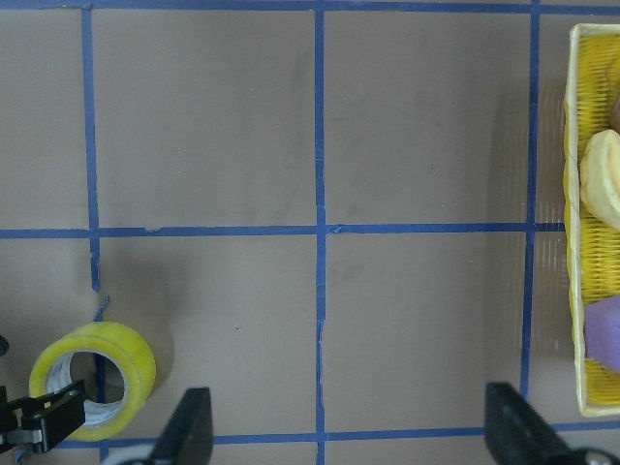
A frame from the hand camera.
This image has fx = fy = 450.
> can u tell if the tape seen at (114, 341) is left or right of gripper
left
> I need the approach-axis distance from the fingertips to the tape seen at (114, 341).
about 27.9 centimetres
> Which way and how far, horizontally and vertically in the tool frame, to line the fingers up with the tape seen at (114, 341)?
21.1 centimetres to the left / 7.9 centimetres down
